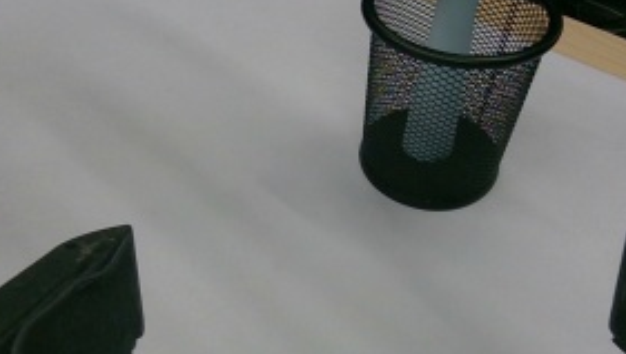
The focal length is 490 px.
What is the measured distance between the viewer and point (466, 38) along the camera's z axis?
23.8cm

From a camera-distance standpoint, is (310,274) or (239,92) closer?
(310,274)

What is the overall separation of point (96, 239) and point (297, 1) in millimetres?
384

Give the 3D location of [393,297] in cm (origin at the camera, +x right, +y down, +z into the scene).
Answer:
(3.9, 5.9, 23.1)

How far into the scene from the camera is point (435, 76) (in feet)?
0.679

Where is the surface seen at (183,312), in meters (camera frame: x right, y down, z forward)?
(-0.061, 0.065, 0.228)

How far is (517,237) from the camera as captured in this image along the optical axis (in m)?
0.255

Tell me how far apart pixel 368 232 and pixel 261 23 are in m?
0.221

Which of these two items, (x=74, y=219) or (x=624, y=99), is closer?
(x=74, y=219)

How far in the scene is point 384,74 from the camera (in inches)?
8.93

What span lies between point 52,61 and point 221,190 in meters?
0.189

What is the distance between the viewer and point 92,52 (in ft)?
1.236

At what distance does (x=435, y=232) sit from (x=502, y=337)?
0.211 feet

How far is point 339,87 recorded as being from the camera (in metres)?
0.344

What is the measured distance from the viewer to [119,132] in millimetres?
316

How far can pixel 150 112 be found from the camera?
329mm

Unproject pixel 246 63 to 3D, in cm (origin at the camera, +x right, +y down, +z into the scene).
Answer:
(-4.9, -8.3, 36.5)

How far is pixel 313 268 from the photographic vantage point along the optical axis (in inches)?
9.61

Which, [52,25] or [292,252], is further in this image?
[52,25]

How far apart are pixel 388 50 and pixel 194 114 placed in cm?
15.8

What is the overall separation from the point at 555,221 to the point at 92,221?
0.254 m

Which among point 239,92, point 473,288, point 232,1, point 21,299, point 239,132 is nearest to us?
point 21,299

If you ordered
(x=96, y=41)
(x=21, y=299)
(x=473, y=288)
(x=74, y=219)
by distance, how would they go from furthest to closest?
(x=96, y=41), (x=74, y=219), (x=473, y=288), (x=21, y=299)
